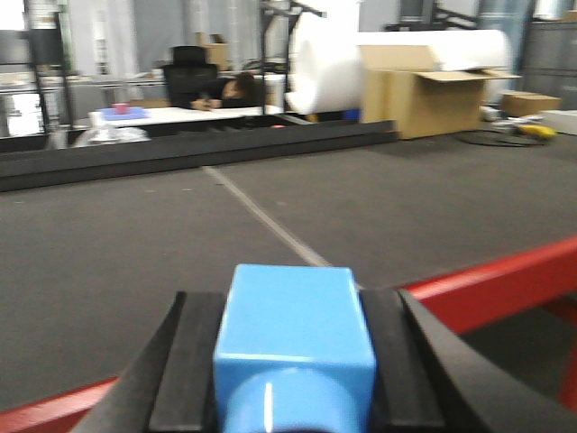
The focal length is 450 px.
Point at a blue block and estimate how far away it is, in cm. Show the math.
Pixel: (293, 315)
Edges: (215, 348), (373, 348)
Apparent size = 373 - 215 = 158 px
Actual size ≈ 3.0 cm
Depth = focal length * actual size / apparent size = 450 * 3.0 / 158 = 8.5 cm
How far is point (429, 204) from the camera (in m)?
1.042
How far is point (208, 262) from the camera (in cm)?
78.8
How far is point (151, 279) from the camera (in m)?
0.728
